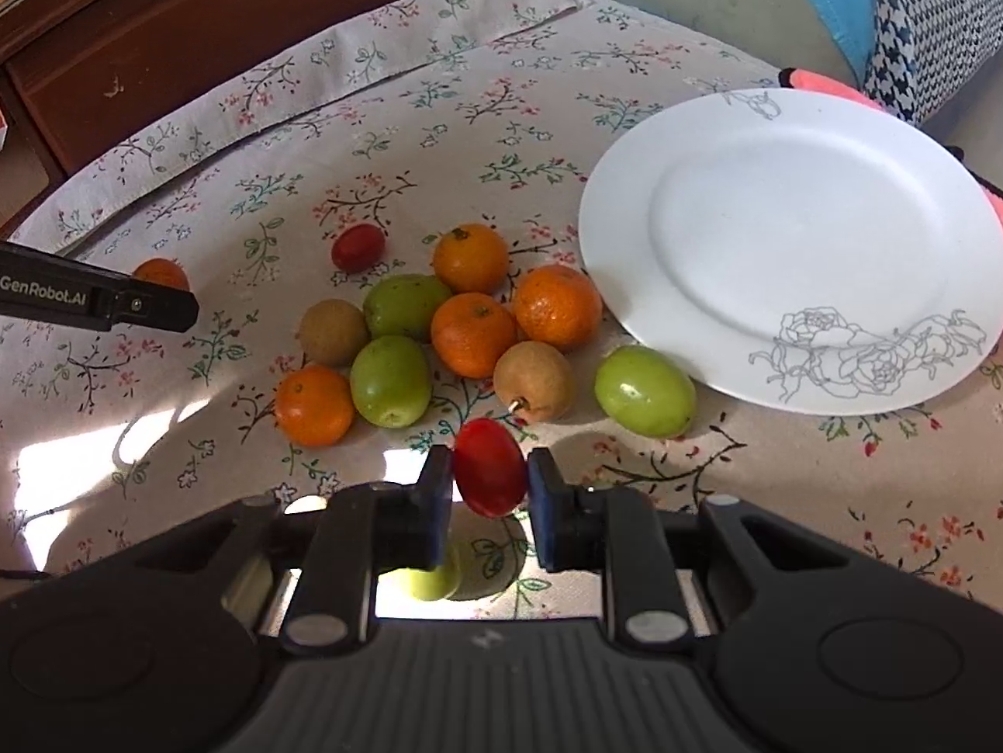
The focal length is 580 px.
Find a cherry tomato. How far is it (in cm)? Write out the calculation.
Position in the image: (361, 245)
Edges: (333, 261), (384, 235)
Size in the image = sqrt((384 - 333)^2 + (261 - 235)^2) = 57 px
True size: about 2.7 cm
Depth = focal length * true size / size in the image = 580 * 2.7 / 57 = 27.5 cm
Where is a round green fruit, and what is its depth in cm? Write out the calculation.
Position in the image: (641, 389)
Edges: (625, 427), (667, 358)
Size in the image = sqrt((667 - 625)^2 + (427 - 358)^2) = 81 px
True size: about 2.7 cm
Depth = focal length * true size / size in the image = 580 * 2.7 / 81 = 19.3 cm
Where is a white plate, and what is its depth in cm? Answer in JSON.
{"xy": [810, 255], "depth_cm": 22.2}
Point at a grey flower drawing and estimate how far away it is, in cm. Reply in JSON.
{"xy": [823, 350], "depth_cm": 18.7}
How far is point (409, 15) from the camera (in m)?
0.401
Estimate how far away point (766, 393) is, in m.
0.179
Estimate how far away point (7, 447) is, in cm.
23.3
